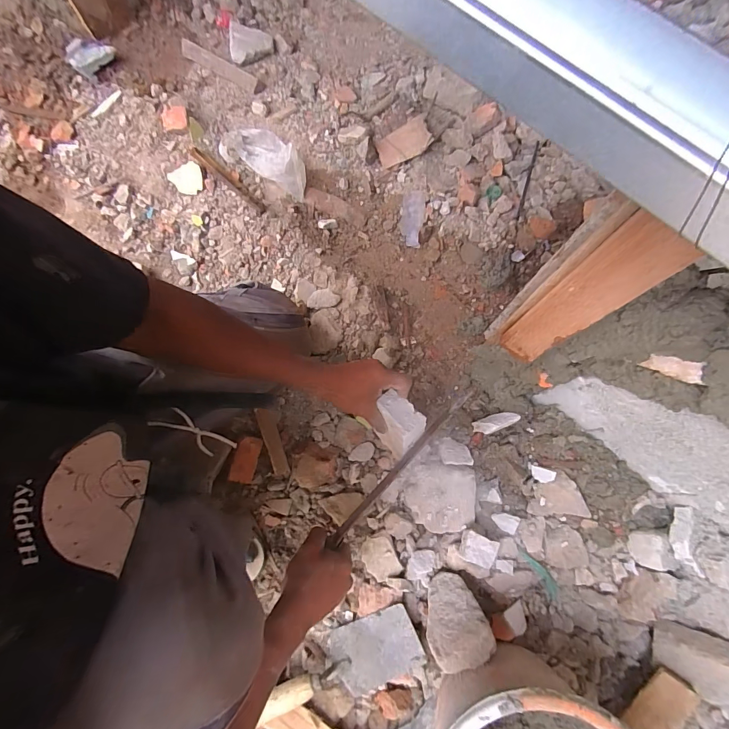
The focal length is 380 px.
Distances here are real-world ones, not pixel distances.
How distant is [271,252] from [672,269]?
62.0cm

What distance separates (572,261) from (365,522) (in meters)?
0.469

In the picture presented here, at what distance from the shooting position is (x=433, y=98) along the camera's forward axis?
796mm

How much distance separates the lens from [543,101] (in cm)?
20.8

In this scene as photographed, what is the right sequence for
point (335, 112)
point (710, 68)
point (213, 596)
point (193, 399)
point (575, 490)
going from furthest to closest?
point (335, 112) > point (575, 490) > point (193, 399) > point (213, 596) > point (710, 68)

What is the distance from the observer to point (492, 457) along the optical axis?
63.0cm

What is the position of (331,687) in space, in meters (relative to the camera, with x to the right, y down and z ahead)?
(-0.050, 0.484, 0.552)

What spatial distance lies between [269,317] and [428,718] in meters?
0.637

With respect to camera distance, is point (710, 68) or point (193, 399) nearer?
point (710, 68)

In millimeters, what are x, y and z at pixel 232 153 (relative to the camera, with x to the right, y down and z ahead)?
(-265, -421, 763)

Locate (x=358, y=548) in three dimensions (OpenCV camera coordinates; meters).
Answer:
(-0.010, 0.291, 0.589)

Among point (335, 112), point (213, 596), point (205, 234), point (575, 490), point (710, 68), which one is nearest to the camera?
point (710, 68)

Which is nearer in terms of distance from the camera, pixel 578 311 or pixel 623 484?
pixel 578 311

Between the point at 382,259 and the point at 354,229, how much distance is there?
8.7 centimetres

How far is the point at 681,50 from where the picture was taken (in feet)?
0.697

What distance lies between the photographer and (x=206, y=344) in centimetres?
42.5

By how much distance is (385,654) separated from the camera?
54.2 centimetres

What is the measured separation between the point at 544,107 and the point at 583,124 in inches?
0.90

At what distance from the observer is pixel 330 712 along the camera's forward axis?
543mm

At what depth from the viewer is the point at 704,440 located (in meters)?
0.428

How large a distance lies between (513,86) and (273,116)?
29.95 inches

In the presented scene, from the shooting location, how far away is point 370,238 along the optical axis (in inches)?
30.78

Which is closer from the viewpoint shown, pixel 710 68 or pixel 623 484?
pixel 710 68
